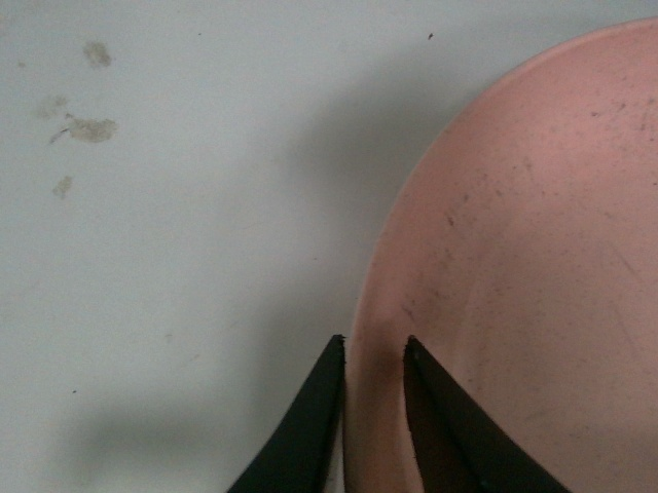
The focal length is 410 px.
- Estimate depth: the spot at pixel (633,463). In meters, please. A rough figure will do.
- 0.10 m
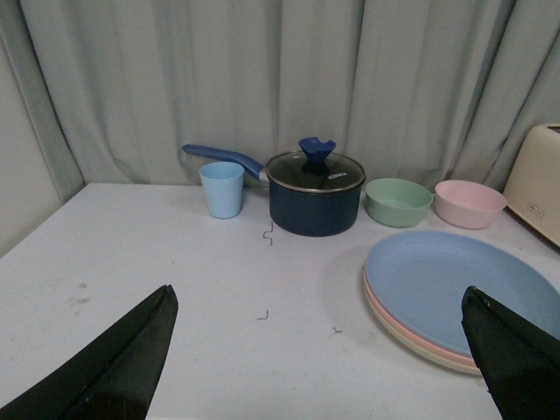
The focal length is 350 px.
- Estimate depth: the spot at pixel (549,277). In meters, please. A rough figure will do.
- 0.51 m
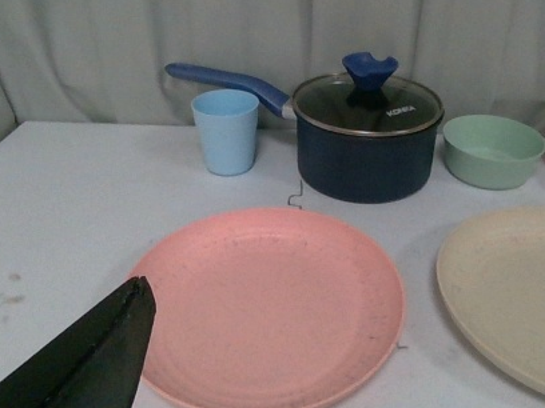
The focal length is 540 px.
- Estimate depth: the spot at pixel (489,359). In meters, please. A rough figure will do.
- 0.38 m
